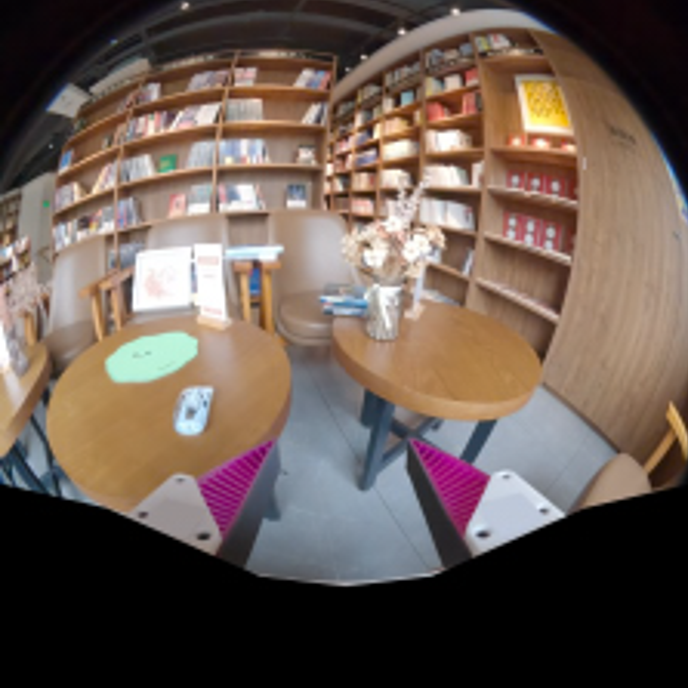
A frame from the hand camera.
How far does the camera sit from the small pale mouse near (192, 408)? ~0.36 m.
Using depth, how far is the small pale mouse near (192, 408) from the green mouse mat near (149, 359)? ~0.24 m.
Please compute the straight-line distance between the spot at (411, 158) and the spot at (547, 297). ~1.93 m.
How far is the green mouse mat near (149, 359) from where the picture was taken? ~0.48 m.
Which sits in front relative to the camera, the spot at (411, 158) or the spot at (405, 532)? The spot at (405, 532).
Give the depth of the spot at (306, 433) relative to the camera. ~1.08 m.
